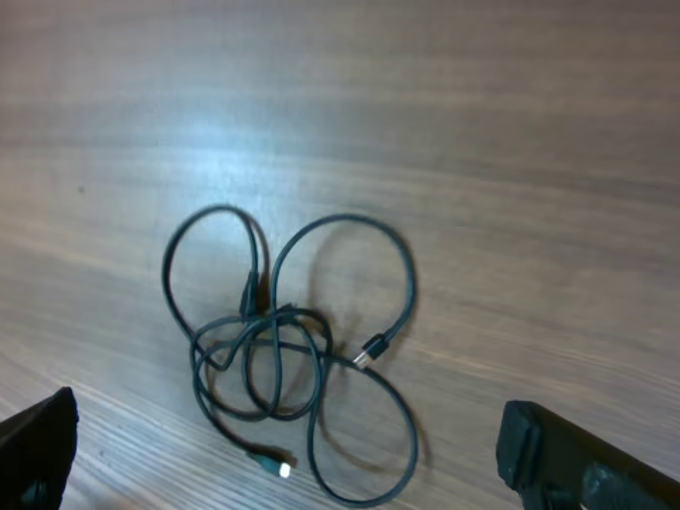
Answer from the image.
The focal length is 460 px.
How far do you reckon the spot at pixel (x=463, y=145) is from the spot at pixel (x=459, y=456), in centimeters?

24.6 cm

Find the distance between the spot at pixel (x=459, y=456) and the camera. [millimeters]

370 mm

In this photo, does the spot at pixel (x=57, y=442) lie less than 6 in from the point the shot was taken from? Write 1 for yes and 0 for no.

1

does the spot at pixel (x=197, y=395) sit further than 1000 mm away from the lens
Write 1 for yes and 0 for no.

0

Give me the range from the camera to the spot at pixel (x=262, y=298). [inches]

16.9 in

